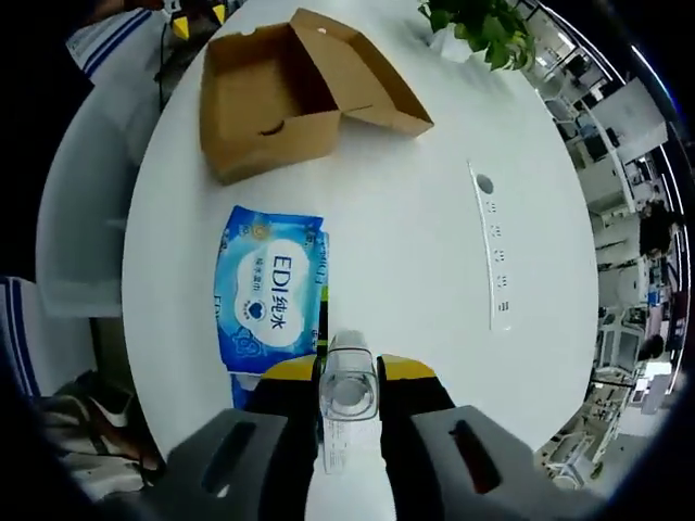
**Question:** Which one is closer to the lens, pixel (x=212, y=251) or the table at (x=434, y=250), in this image?
**Answer:** Pixel (x=212, y=251)

**Question:** Depth to pixel (x=278, y=323), please. No need to be exact.
**Answer:** 21 cm

**Question:** Check whether the distance from the camera to the pack at (x=269, y=300) is below 50 cm.
**Answer:** Yes

**Question:** Does pixel (x=484, y=256) lie farther from the camera than pixel (x=286, y=134)?
**Answer:** Yes

**Question:** i need the depth for pixel (x=500, y=396)
No need to be exact.
**Answer:** 28 cm

**Question:** Guess how far pixel (x=236, y=159) is from the lens. No need to be exact.
**Answer:** 22 cm

